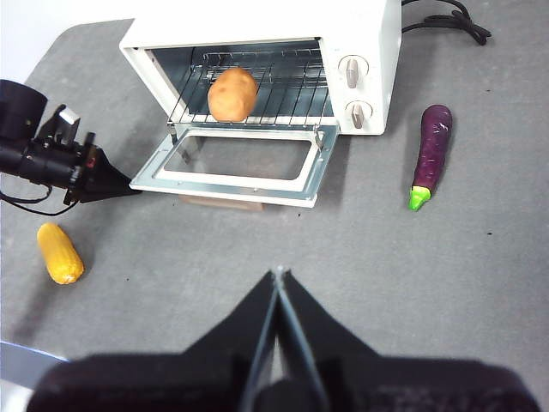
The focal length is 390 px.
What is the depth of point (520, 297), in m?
0.443
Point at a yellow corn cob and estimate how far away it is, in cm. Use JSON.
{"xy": [60, 252], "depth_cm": 59.8}
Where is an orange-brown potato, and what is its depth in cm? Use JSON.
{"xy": [231, 94], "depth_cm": 52.9}
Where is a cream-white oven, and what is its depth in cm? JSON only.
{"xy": [360, 26], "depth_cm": 43.2}
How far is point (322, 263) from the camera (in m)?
0.524
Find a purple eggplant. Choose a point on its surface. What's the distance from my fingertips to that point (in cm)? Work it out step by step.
Where the fingertips would meet: pixel (281, 279), depth ~ 13.4 cm
Purple eggplant: pixel (431, 150), depth ~ 52.9 cm
Forward = object depth - fingertip depth = 52.9 - 13.4 = 39.5 cm
Right of the fingertips ~ 20.4 cm
Down from the fingertips ~ -10.0 cm
Straight-line distance = sqrt(forward**2 + right**2 + down**2) = sqrt(39.5**2 + 20.4**2 + (-10.0)**2) = 45.6 cm
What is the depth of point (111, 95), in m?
0.835
